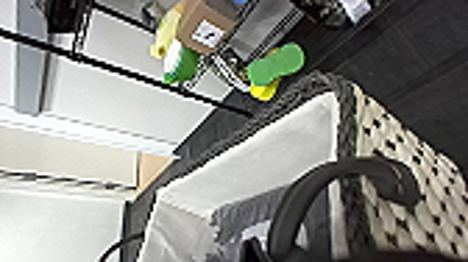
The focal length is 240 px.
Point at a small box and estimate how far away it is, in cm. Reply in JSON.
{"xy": [207, 23], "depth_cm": 74.6}
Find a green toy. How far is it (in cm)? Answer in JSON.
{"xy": [282, 62], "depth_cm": 97.3}
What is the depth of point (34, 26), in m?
1.082
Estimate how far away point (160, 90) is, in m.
1.562
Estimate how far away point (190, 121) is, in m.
1.879
